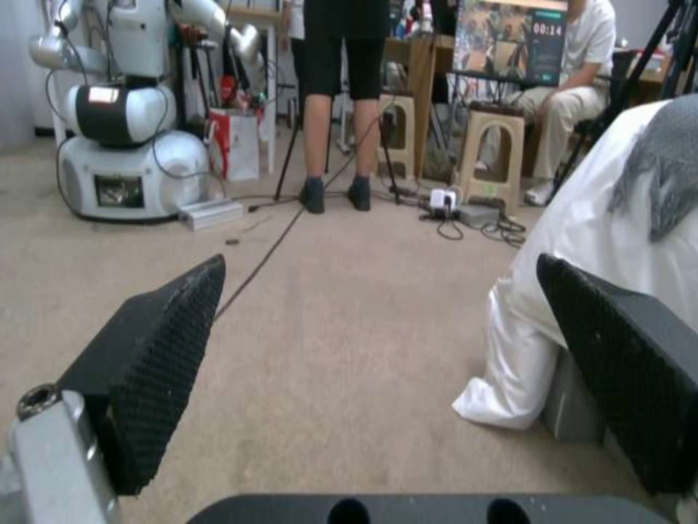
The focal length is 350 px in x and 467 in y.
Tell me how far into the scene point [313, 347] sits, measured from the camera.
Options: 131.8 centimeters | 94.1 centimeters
94.1 centimeters
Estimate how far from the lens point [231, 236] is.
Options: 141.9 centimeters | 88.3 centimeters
141.9 centimeters
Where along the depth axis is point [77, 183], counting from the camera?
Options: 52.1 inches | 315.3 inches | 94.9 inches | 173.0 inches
52.1 inches
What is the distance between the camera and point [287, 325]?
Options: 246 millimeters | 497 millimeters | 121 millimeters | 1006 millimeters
1006 millimeters
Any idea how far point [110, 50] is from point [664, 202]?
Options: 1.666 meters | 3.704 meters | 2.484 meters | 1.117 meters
1.666 meters
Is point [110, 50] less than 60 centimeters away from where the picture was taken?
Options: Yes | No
No
